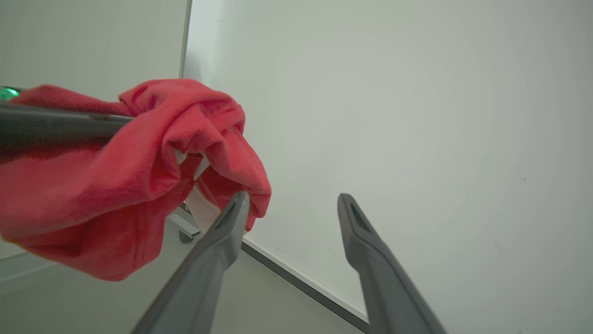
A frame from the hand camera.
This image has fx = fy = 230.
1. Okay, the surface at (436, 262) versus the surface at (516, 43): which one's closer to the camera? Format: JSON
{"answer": "surface at (516, 43)"}
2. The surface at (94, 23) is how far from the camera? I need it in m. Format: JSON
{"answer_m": 0.507}
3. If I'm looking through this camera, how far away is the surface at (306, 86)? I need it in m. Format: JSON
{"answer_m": 0.700}
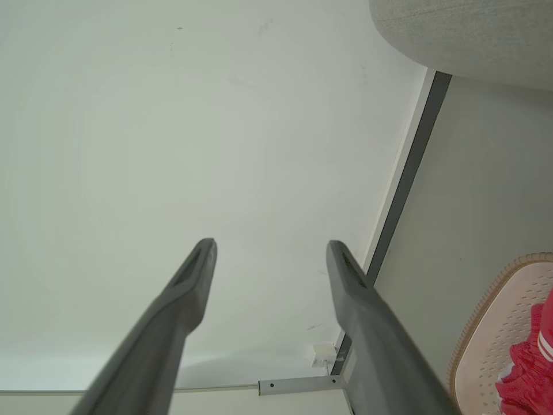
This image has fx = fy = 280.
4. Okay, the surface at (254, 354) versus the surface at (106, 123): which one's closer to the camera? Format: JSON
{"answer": "surface at (106, 123)"}
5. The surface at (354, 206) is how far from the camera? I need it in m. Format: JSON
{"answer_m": 0.797}
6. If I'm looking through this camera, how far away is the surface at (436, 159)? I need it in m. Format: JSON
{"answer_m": 0.698}
